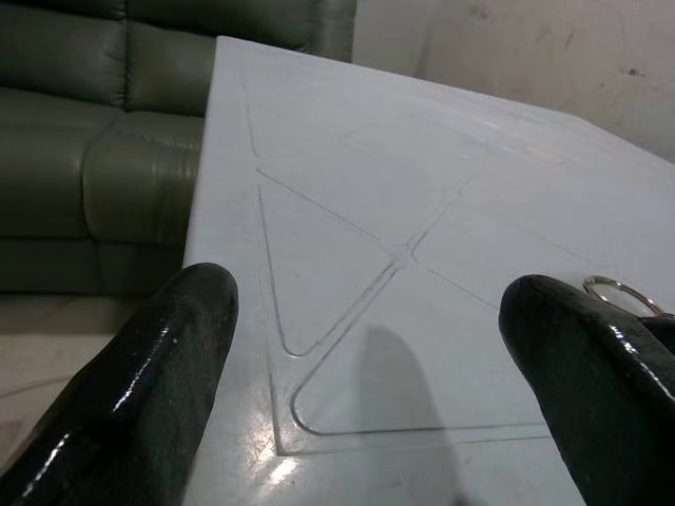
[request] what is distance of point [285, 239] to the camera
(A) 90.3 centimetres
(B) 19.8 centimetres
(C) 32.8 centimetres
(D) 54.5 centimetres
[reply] (B) 19.8 centimetres
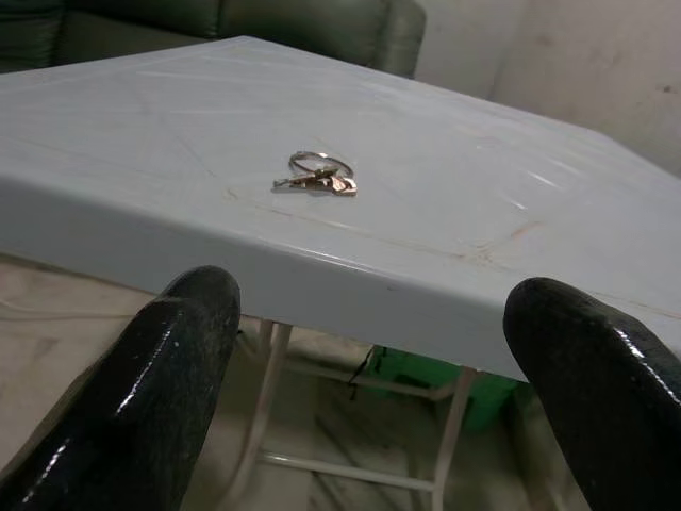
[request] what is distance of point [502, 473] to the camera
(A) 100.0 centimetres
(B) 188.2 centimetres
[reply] (A) 100.0 centimetres
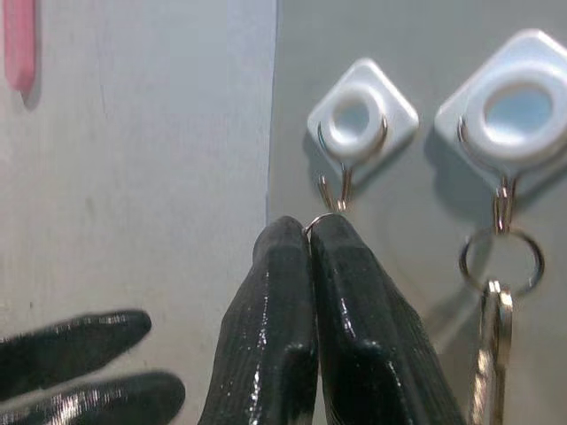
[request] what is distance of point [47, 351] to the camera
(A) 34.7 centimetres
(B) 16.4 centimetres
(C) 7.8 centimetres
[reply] (B) 16.4 centimetres
